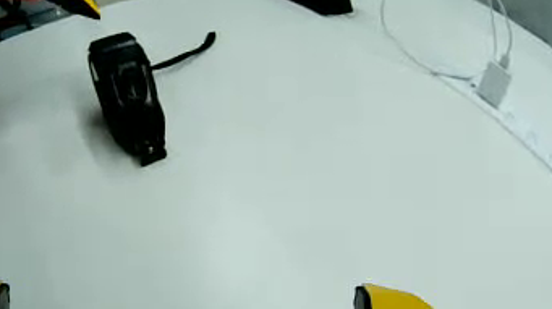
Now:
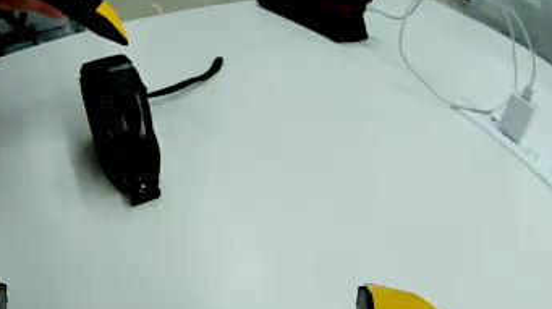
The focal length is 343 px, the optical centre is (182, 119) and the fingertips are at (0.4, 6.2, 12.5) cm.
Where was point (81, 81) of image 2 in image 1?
[90, 58]
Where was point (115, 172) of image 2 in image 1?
[124, 137]
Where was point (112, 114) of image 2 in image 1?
[122, 84]
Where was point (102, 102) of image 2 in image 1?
[112, 75]
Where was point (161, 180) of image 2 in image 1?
[166, 142]
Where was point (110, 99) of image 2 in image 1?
[119, 72]
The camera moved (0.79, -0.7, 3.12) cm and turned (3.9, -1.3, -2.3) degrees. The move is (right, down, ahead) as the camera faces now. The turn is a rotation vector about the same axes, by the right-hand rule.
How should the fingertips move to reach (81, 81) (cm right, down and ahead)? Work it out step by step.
In image 1: (90, 58)
Lens distortion: small
Without the rotation = (90, 58) rotated by (-3.9, 1.3, 2.3) degrees = (101, 79)
Shift in x = 101 - 81 = 20 px
Pixels from centre = 101 - 182 = -81 px
Depth = (focal length · move right - pixels from centre · move ahead) / shift = (343 · 0.79 - (-81) · 3.12) / 20 = (270.97 - (-252.72)) / 20 = 523.69 / 20 = 26.2 cm
Right of the camera ≈ -7.9 cm
Down from the camera ≈ -3.0 cm
Offset = (right, down, depth) - fingertips = (-7.9, -3.0, 26.2) - (0.4, 6.2, 12.5) = (-8.3, -9.2, 13.7) cm
Between the fingers? no
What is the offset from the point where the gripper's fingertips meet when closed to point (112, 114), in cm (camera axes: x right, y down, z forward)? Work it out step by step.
In image 1: (122, 84)
Lens distortion: small
Without the rotation = (122, 84) rotated by (-3.9, 1.3, 2.3) degrees = (131, 105)
Shift in x = 131 - 112 = 19 px
Pixels from centre = 131 - 182 = -51 px
Depth = (focal length · move right - pixels from centre · move ahead) / shift = (343 · 0.79 - (-51) · 3.12) / 19 = (270.97 - (-159.12)) / 19 = 430.09 / 19 = 22.6 cm
Right of the camera = (x - centre x) · depth / focal length = (112 - 182) · 22.6 / 343 = -4.6 cm
Down from the camera = (y - centre y) · depth / focal length = (114 - 119) · 22.6 / 343 = -0.3 cm
Offset = (right, down, depth) - fingertips = (-4.6, -0.3, 22.6) - (0.4, 6.2, 12.5) = (-5.0, -6.5, 10.1) cm
Between the fingers? no
